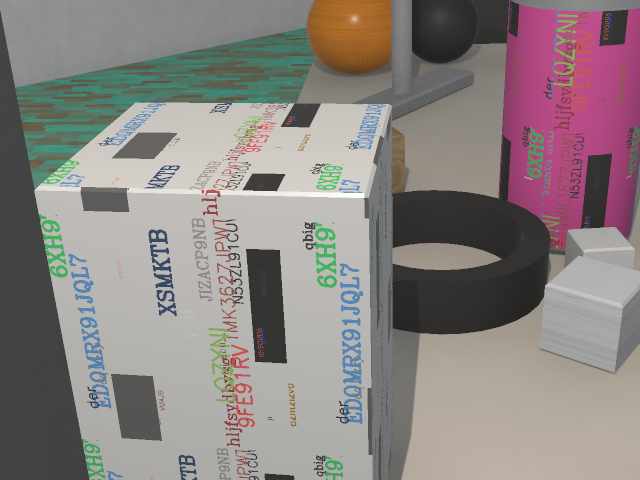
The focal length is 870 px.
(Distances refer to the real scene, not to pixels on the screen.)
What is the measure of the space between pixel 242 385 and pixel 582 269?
0.591ft

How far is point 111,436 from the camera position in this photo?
0.227 m

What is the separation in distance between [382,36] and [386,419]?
1.600 feet

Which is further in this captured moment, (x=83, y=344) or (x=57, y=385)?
(x=57, y=385)

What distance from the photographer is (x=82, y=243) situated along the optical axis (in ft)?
0.666

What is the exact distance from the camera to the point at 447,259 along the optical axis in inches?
16.65

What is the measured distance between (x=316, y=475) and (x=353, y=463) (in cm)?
1.1

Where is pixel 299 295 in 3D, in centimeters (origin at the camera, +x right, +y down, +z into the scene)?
(-0.5, 1.3, 20.0)

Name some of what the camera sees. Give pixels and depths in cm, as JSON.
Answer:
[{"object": "block", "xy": [592, 313], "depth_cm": 32.6}, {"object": "box", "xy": [228, 291], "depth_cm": 20.3}]

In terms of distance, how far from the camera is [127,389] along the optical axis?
220mm

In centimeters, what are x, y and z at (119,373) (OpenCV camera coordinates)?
(-5.0, 3.3, 21.8)

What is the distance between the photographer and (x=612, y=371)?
33.0 cm

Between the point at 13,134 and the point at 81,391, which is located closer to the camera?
the point at 81,391

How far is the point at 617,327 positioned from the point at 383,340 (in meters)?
0.122

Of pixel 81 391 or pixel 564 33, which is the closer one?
pixel 81 391

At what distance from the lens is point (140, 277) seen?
0.672ft

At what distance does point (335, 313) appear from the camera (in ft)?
0.660

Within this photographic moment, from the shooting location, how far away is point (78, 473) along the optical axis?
1085mm
